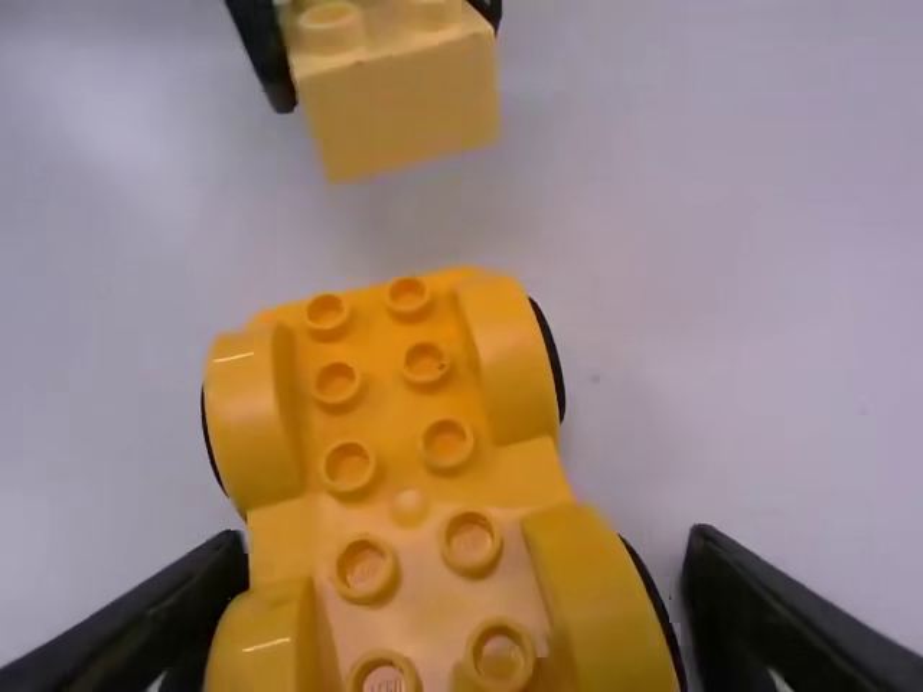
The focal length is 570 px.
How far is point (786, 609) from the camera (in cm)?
6.5
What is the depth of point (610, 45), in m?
0.203
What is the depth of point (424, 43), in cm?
8.9
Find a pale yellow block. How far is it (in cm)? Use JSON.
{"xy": [403, 108], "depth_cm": 9.4}
